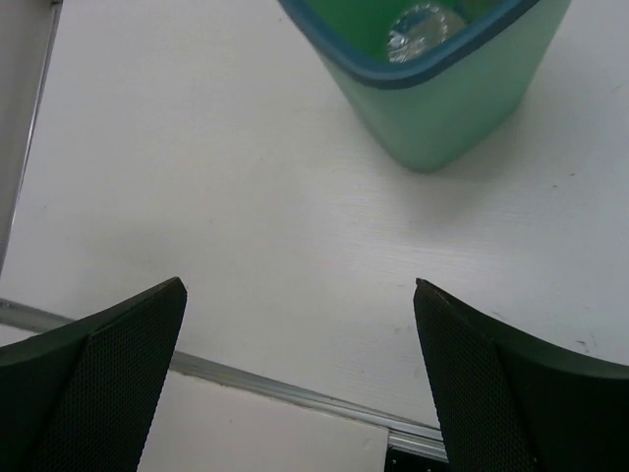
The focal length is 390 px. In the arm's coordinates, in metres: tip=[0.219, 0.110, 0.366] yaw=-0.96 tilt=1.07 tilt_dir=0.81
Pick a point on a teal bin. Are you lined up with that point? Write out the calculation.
Teal bin: at (430, 105)
Going straight down, the gripper lands at: (407, 295)
Offset right in the picture ≈ 0.045 m
Offset up in the picture ≈ 0.141 m
Picture right, in the arm's axes = (cos(yaw), sin(yaw)) = (cos(-0.96), sin(-0.96)) = (0.574, -0.819)
Picture up, in the arm's axes = (-sin(yaw), cos(yaw)) = (0.819, 0.574)
Move = offset right · picture right + offset up · picture up = 0.045 · (0.574, -0.819) + 0.141 · (0.819, 0.574) = (0.141, 0.044) m
New position = tip + move = (0.219, 0.110) + (0.141, 0.044) = (0.360, 0.154) m
Length of the move = √(0.141² + 0.044²) = 0.148 m
Lined up (within 0.02 m)? 0.148 ≥ 0.02, so no
